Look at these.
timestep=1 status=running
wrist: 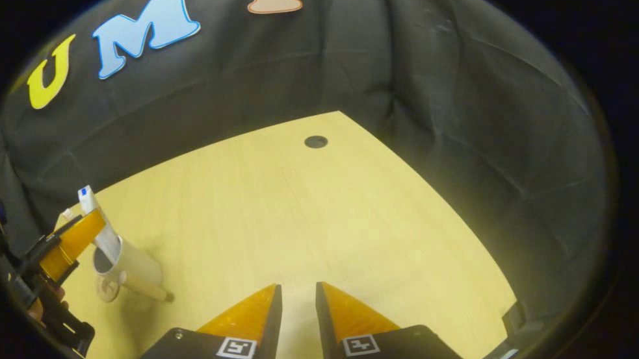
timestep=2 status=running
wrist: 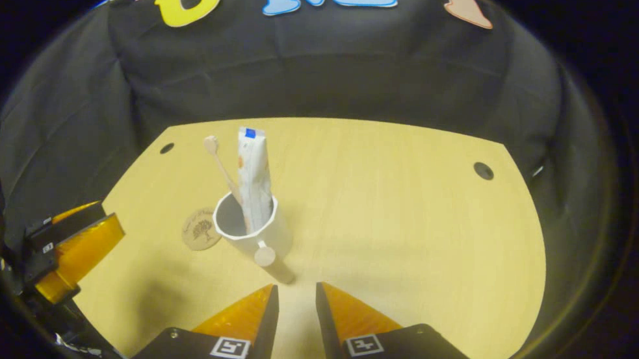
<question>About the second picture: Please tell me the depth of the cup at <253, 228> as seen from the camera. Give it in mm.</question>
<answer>220 millimeters.</answer>
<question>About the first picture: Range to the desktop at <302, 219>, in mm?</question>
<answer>339 millimeters.</answer>
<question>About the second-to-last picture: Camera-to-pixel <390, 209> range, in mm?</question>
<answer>344 millimeters.</answer>
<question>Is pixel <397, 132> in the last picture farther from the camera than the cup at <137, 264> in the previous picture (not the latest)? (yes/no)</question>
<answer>Yes.</answer>
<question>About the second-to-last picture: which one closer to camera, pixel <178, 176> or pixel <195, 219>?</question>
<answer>Pixel <195, 219>.</answer>
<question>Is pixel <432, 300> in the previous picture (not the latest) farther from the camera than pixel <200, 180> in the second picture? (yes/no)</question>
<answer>No.</answer>
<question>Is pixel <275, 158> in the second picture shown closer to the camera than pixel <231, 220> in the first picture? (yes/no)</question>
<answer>No.</answer>
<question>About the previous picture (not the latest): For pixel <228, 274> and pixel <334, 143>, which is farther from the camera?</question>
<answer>Pixel <334, 143>.</answer>
